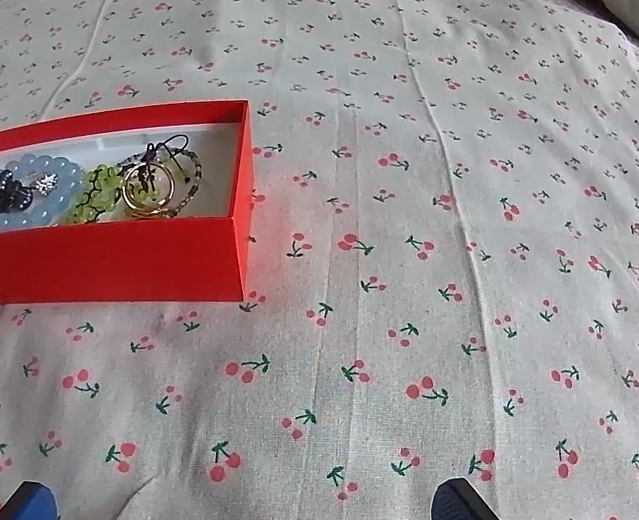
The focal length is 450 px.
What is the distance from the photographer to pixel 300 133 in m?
0.29

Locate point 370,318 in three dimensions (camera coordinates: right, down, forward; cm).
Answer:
(2.4, 2.7, 20.9)

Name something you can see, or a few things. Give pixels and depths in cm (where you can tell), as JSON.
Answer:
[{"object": "green-yellow bracelet", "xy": [97, 184]}, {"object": "red open box", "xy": [91, 269], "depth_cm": 18.9}]

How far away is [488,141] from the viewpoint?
308 mm

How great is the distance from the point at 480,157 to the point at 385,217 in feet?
0.32

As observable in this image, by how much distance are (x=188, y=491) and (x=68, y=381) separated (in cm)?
7.9

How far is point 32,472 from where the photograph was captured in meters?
0.15

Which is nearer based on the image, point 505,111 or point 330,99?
point 330,99

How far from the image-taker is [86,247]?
0.18 meters

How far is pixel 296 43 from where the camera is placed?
371 millimetres

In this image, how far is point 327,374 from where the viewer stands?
188 mm

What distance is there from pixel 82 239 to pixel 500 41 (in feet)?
1.38

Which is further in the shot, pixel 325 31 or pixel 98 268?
pixel 325 31

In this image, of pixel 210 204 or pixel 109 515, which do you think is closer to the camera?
pixel 109 515

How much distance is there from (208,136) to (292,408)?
0.481ft

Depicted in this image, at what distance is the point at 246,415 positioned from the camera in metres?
0.18

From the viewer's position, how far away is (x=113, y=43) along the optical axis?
371mm

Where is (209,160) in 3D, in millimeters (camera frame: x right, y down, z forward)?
(-53, -52, 220)
